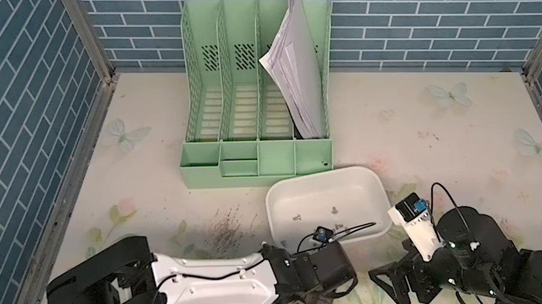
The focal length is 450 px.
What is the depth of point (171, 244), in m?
0.911
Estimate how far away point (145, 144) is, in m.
1.076
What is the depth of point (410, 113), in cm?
114.6
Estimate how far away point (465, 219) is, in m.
0.540
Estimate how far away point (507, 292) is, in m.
0.550
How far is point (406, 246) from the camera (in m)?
0.768
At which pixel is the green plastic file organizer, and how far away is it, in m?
(238, 128), 1.104 m
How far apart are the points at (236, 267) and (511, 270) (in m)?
0.345
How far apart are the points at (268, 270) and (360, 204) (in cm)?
42.9
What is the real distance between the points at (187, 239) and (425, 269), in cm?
49.5
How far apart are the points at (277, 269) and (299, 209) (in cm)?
35.9
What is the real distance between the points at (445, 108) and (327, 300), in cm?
61.9
